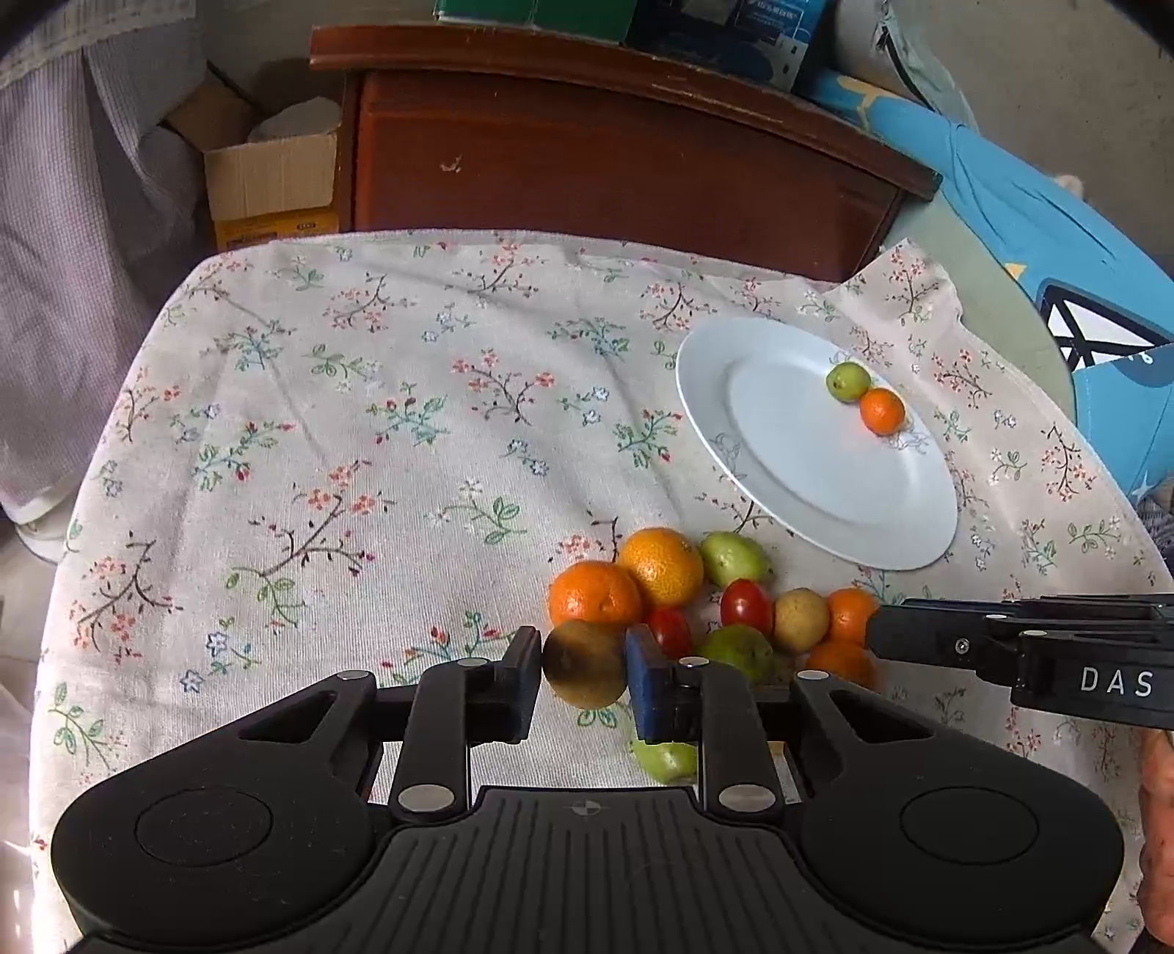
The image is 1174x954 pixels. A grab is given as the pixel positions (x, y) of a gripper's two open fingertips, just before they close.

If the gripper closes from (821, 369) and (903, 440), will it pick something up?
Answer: Yes

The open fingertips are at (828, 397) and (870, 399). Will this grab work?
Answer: Yes

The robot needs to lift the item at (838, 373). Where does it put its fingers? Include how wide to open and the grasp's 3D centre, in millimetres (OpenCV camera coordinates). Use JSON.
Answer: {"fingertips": [[818, 365], [907, 446]], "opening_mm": 85, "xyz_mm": [189, -69, 339]}

